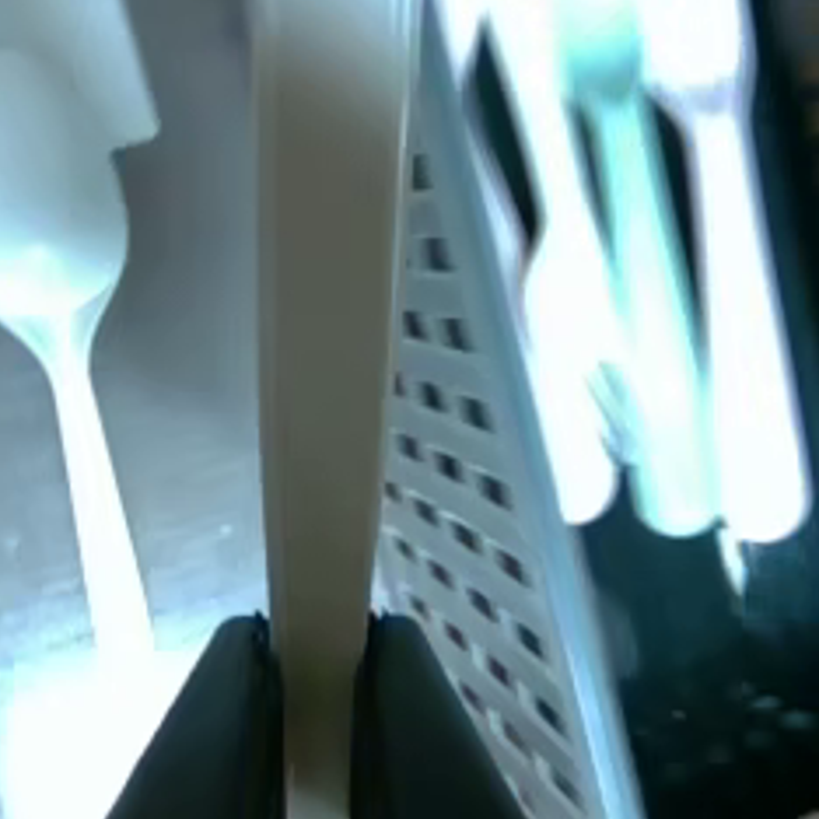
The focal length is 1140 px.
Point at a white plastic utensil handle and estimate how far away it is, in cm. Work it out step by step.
Location: (103, 530)
Edges: (70, 354), (129, 663)
Span in the image = √((129 - 70)² + (663 - 354)²) = 315 px
Real span ≈ 7.1 cm
Depth = focal length × real span / span in the image = 1140 × 7.1 / 315 = 25.7 cm
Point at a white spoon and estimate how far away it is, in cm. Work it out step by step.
Location: (26, 180)
Edges: (1, 49), (123, 660)
Span in the image = √((123 - 1)² + (660 - 49)²) = 623 px
Real span ≈ 13.6 cm
Depth = focal length × real span / span in the image = 1140 × 13.6 / 623 = 24.9 cm
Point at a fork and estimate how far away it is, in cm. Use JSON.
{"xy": [694, 8], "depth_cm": 26.4}
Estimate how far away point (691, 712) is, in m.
0.281
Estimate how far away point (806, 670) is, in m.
0.288
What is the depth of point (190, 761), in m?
0.067
